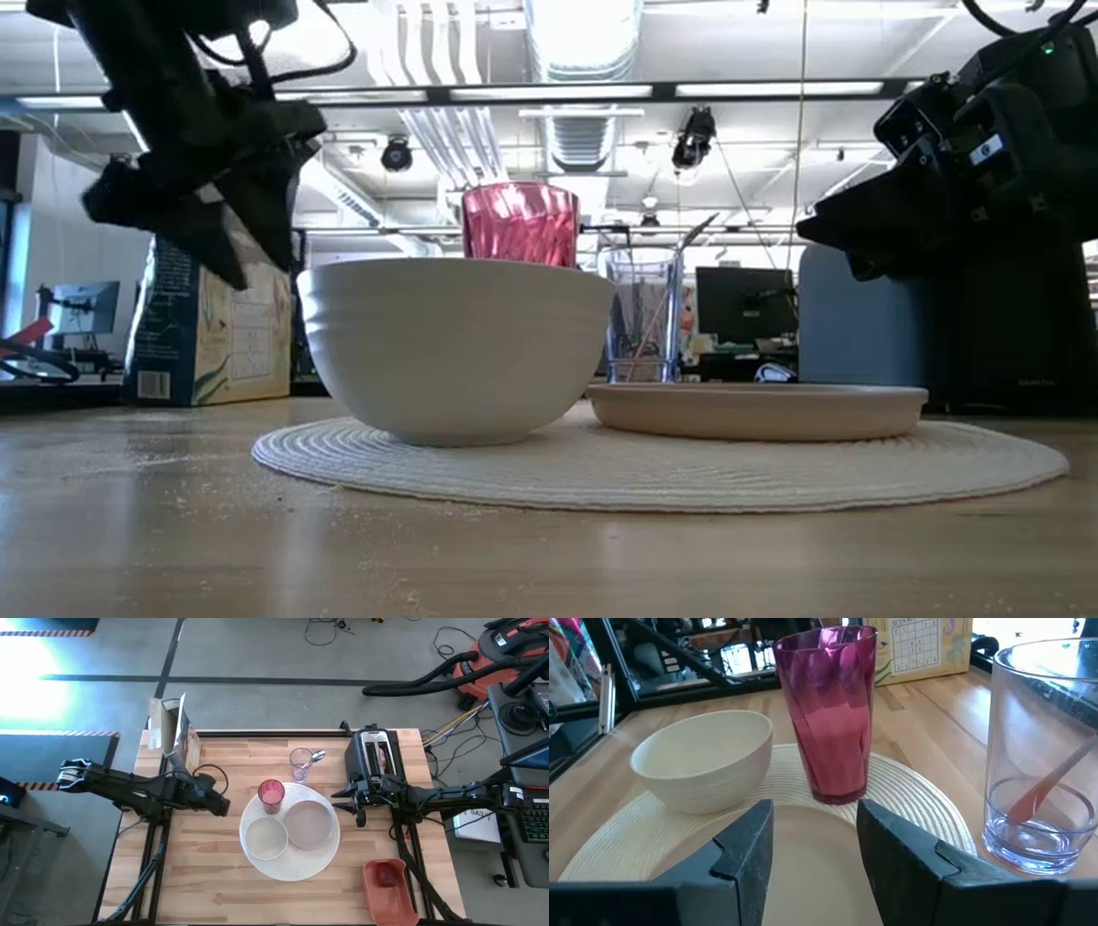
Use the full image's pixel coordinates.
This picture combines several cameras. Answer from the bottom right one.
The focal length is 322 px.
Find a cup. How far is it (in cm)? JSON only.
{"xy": [831, 714], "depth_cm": 27.0}
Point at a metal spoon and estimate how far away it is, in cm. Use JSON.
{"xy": [1060, 773], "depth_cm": 18.0}
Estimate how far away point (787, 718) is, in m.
0.548
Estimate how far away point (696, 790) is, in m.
0.288
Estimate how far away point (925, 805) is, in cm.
30.2
